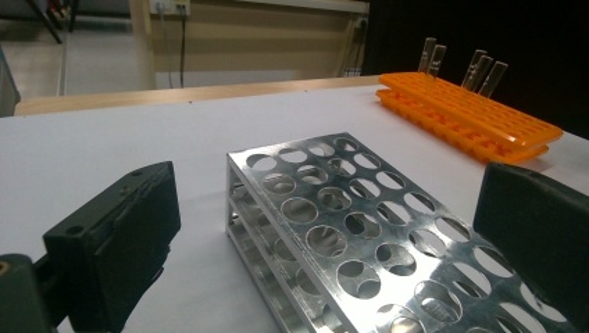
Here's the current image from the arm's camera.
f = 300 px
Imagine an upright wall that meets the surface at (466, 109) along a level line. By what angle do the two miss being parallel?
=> Around 87 deg.
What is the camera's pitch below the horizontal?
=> Around 33 deg.
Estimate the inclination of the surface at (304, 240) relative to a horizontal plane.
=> Around 3 deg.
